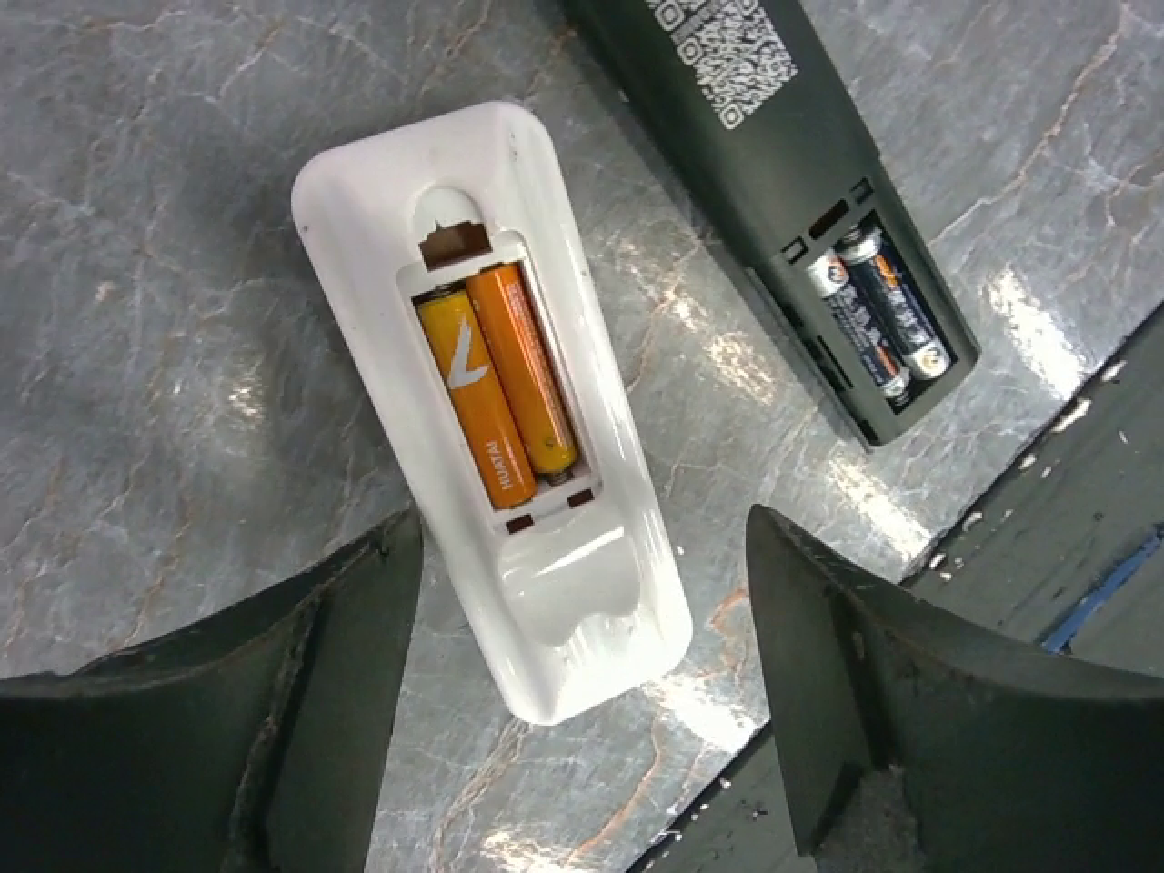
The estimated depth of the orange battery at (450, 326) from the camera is 5.2 in.
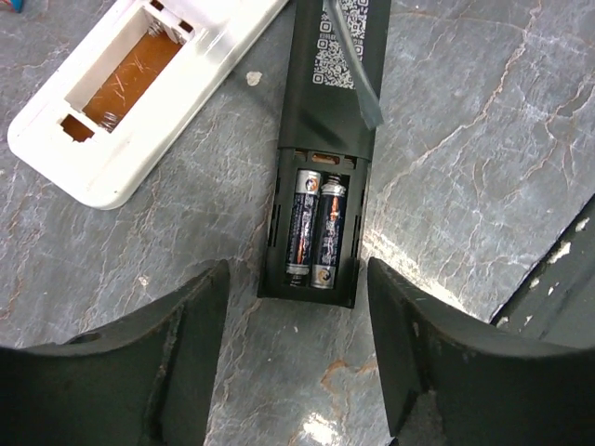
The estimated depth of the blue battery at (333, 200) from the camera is 5.8 in.
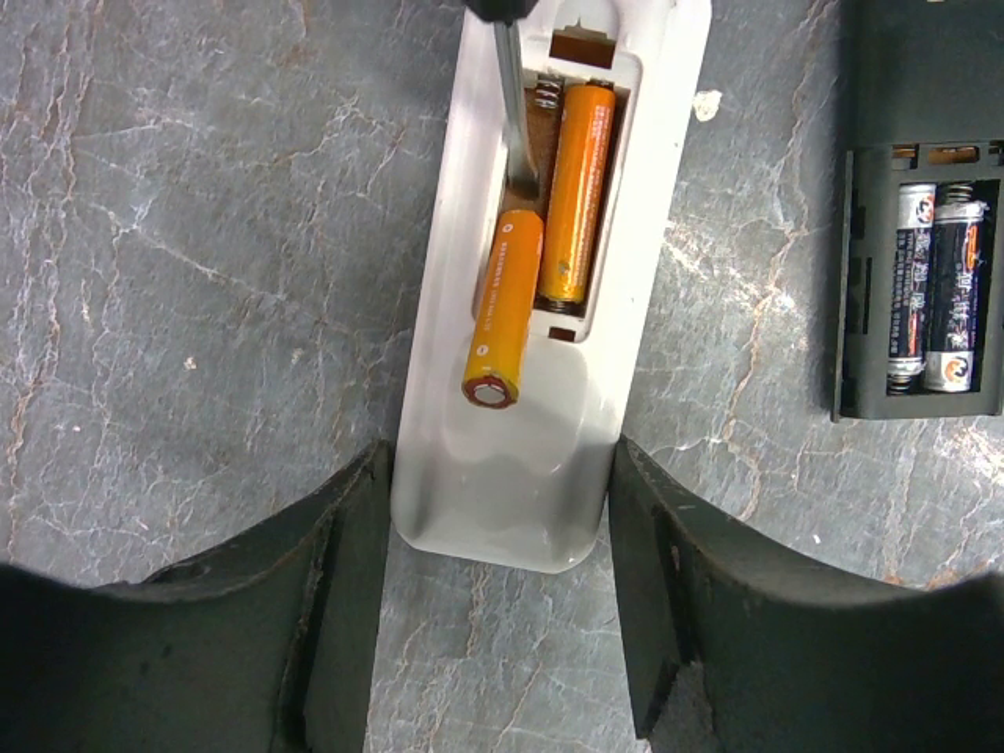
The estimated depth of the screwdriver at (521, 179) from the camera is 4.9 in.
